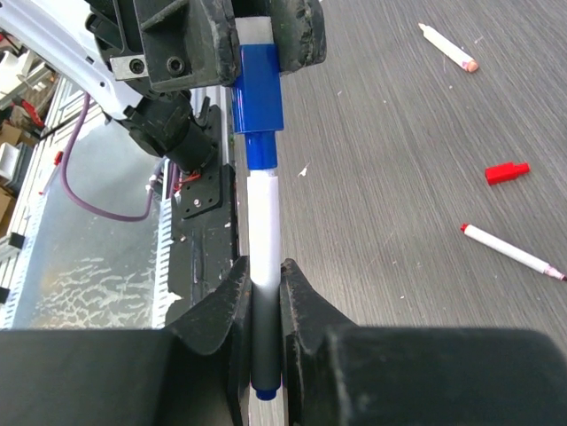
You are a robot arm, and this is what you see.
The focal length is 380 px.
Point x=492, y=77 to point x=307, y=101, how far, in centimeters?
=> 22.3 cm
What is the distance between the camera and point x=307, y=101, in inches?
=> 20.8 in
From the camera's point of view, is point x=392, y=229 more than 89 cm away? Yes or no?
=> No
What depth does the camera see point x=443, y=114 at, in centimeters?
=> 41.4 cm
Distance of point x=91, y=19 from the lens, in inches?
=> 10.5 in
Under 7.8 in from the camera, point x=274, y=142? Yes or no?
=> Yes
